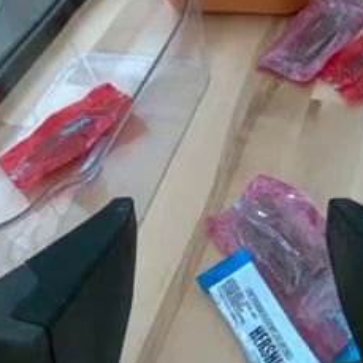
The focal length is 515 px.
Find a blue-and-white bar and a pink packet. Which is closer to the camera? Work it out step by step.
Blue-and-white bar: pixel (270, 322), depth ≈ 26.3 cm
Pink packet: pixel (286, 238), depth ≈ 30.2 cm
Depths: 26.3 < 30.2
Closer to the camera: blue-and-white bar
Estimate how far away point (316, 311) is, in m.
0.268
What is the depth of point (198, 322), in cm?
28.6
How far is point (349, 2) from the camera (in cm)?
44.4
